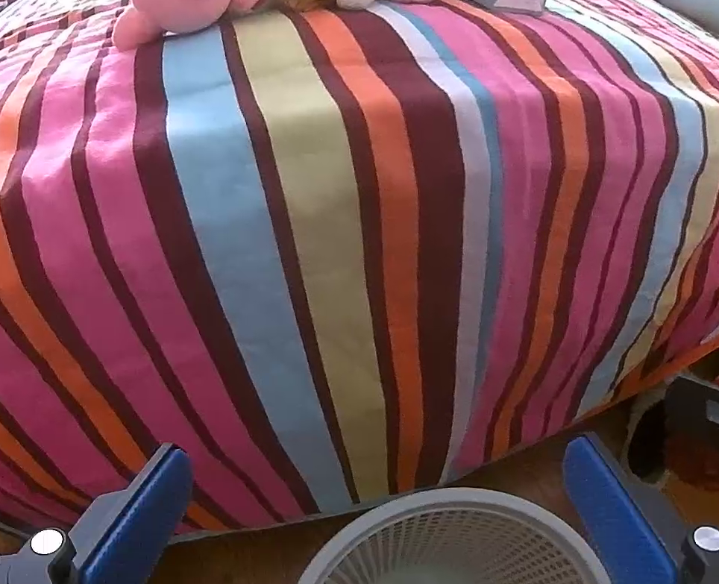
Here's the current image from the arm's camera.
6.8 centimetres: is pixel (107, 274) farther than that from the camera?

yep

50 centimetres: is pixel (542, 214) farther than that from the camera?

nope

31 centimetres: is pixel (356, 283) farther than that from the camera?

nope

50 centimetres: is pixel (362, 542) farther than that from the camera?

nope

10 centimetres: is pixel (643, 148) farther than that from the camera?

yep

30 centimetres: is pixel (182, 31) farther than that from the camera?

nope

Let me check the distance from pixel (643, 148) to pixel (182, 31). Roughly is fine. Spell it out.

twenty-six centimetres

From the camera, how far is pixel (70, 424)? Roughly is fine. Spell it out.

twenty centimetres

